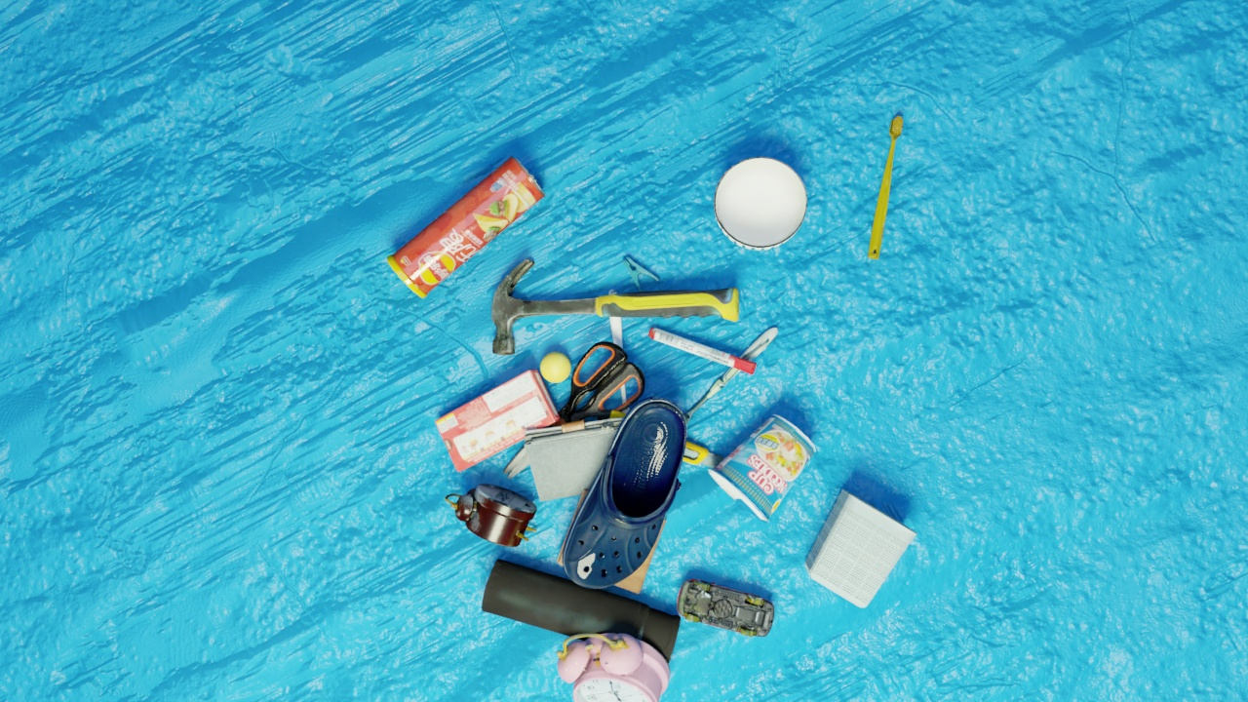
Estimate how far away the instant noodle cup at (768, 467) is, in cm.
110.8
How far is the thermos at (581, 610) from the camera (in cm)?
112.1
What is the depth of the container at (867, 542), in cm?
108.7
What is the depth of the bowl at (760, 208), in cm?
114.7
